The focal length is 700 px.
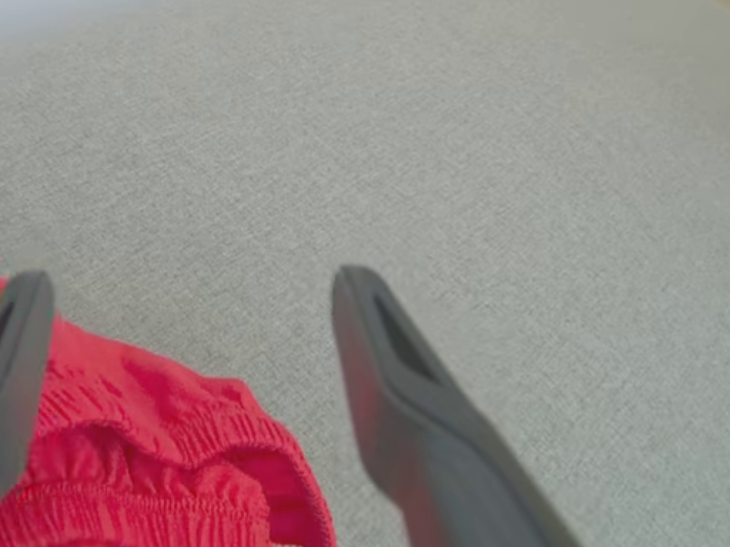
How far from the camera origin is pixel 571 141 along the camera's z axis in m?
0.484

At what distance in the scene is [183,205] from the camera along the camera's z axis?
1.068ft

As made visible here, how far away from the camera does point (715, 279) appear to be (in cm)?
45.9

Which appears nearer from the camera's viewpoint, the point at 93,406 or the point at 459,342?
the point at 93,406

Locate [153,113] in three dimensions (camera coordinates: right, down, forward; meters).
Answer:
(-0.105, -0.083, 0.354)

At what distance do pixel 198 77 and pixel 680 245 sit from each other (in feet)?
0.944

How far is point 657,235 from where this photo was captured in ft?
1.513

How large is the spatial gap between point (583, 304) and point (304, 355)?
0.526ft

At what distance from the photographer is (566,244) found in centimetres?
42.1

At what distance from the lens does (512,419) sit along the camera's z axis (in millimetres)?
334

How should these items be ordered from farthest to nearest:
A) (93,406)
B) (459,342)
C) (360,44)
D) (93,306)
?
(360,44) → (459,342) → (93,306) → (93,406)

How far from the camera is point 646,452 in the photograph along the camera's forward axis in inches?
14.07

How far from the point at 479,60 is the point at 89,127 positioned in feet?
0.880

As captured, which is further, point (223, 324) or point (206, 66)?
point (206, 66)

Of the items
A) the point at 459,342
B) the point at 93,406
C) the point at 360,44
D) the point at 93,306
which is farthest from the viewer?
the point at 360,44

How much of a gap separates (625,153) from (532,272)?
0.487 ft

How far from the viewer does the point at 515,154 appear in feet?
1.485

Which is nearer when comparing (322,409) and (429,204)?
(322,409)

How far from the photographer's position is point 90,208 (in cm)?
30.3

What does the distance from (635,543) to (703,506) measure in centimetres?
4.8

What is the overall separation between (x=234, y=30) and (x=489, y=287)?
20.8 centimetres

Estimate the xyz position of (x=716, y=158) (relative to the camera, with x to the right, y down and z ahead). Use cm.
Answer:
(22.0, -7.3, 54.3)

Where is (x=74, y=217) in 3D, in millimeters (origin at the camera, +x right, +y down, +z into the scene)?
(-125, -26, 296)
